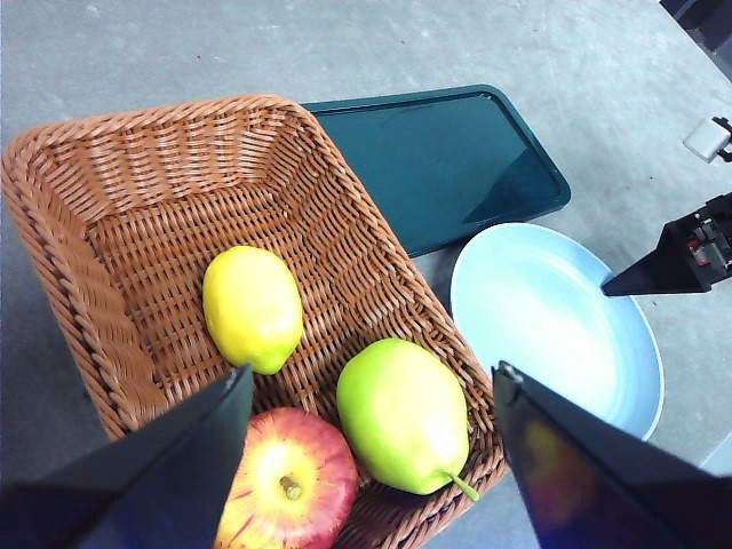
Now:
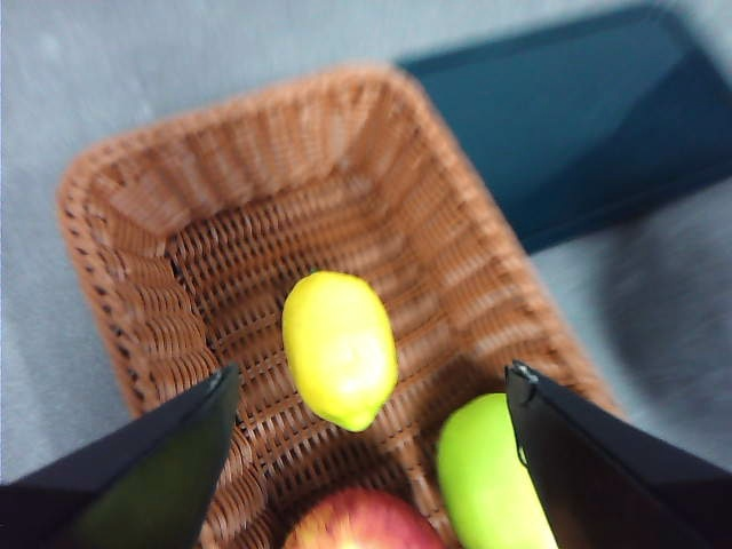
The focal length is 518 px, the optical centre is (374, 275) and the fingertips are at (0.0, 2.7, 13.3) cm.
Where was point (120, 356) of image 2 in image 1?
[65, 309]
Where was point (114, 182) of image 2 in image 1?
[51, 162]
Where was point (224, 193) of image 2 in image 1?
[144, 189]
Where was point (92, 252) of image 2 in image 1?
[34, 212]
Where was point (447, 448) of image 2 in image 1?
[348, 376]
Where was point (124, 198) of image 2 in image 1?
[56, 178]
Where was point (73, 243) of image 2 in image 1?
[17, 202]
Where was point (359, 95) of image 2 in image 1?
[269, 115]
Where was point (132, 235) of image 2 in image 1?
[61, 212]
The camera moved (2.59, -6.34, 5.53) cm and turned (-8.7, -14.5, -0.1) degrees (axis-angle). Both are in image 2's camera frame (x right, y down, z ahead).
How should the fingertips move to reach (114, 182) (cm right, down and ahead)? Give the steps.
In image 1: (51, 162)
Lens distortion: small
Corrected for the turn = (51, 162) rotated by (8.7, 14.5, 0.1) degrees = (202, 94)
Disparity in x = 202 − 114 = 88 px
Pixels from centre = 202 − 374 = -172 px
Depth = (focal length × move right − pixels from centre × move ahead) ÷ disparity = (518 × 2.59 − (-172) × 5.53) ÷ 88 = (1341.62 − (-951.16)) ÷ 88 = 2292.78 ÷ 88 = 26.1 cm
Right of the camera ≈ -12.9 cm
Down from the camera ≈ -4.6 cm
From the fingertips = (right, down, depth) − fingertips = (-12.9, -4.6, 26.1) − (0.0, 2.7, 13.3) = (-12.9, -7.3, 12.8) cm
Between the fingers? no
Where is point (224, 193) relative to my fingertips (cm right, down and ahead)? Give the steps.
In image 1: (144, 189)
Lens distortion: small
Corrected for the turn = (144, 189) rotated by (8.7, 14.5, 0.1) degrees = (283, 115)
Disparity in y = 115 − 193 = -78 px
Pixels from centre = 115 − 275 = -160 px
Depth = (focal length × move down − pixels from centre × move ahead) ÷ disparity = (518 × (-6.34) − (-160) × 5.53) ÷ (-78) = (-3284.12 − (-884.8)) ÷ (-78) = -2399.32 ÷ (-78) = 30.8 cm
Right of the camera = (x − centre x) × depth ÷ focal length = (224 − 374) × 30.8 ÷ 518 = -8.9 cm
Down from the camera = (y − centre y) × depth ÷ focal length = (193 − 275) × 30.8 ÷ 518 = -4.9 cm
From the fingertips = (right, down, depth) − fingertips = (-8.9, -4.9, 30.8) − (0.0, 2.7, 13.3) = (-8.9, -7.6, 17.5) cm
Between the fingers? no
